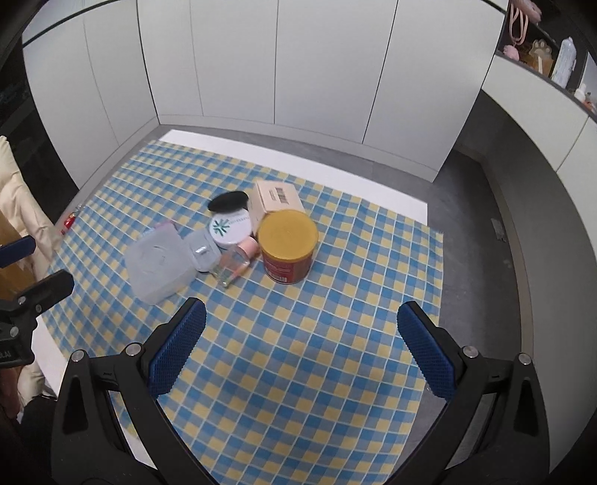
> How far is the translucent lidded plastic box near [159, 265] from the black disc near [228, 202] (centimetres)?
12 centimetres
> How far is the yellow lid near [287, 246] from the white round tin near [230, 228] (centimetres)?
10 centimetres
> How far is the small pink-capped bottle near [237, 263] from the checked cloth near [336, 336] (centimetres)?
13 centimetres
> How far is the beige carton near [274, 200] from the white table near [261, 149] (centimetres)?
18 centimetres
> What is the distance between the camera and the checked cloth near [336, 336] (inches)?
9 inches
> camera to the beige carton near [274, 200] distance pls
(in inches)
10 inches
